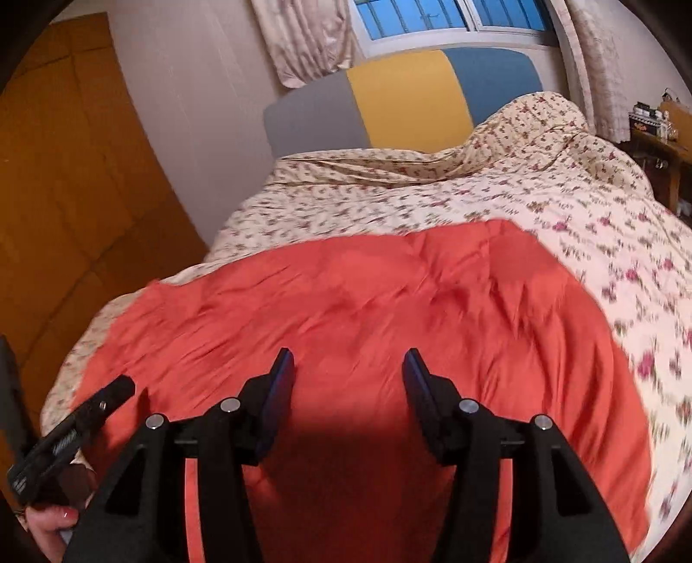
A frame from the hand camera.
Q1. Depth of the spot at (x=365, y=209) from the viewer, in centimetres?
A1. 56.1

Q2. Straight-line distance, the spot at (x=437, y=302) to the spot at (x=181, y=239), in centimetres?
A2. 179.0

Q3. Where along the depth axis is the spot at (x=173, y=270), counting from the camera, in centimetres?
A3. 140.8

